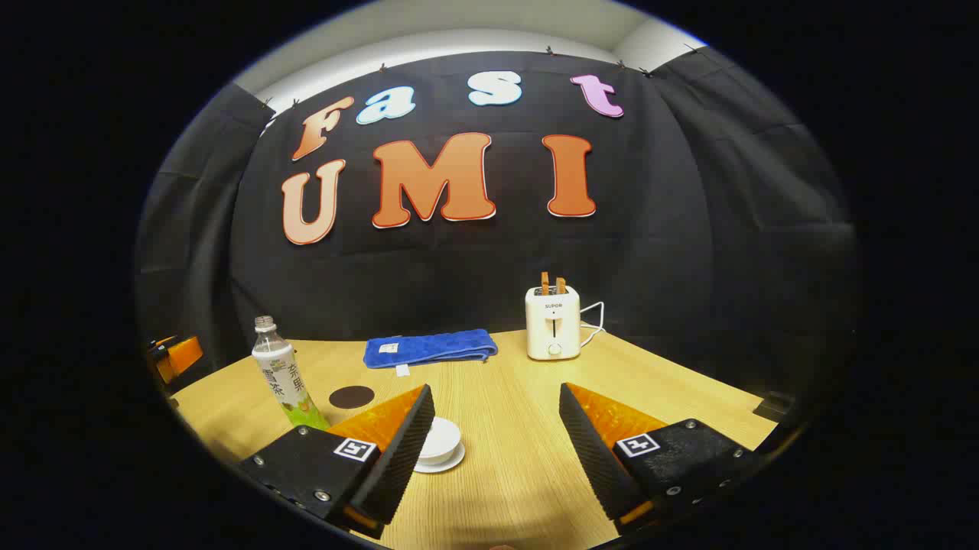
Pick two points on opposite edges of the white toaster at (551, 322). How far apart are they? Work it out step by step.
Physical span ≈ 12.1 cm
Edge pixels: (526, 322), (580, 322)
Span in pixels = 580 - 526 = 54 px
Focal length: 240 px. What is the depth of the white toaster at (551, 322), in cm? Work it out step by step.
Depth = focal length * physical span / span in pixels = 240 * 12.1 / 54 = 53.8 cm
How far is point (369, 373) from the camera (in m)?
0.495
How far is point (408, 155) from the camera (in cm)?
64.0
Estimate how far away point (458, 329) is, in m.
0.751
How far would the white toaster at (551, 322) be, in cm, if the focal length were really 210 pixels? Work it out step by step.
Depth = focal length * physical span / span in pixels = 210 * 12.1 / 54 = 47.1 cm
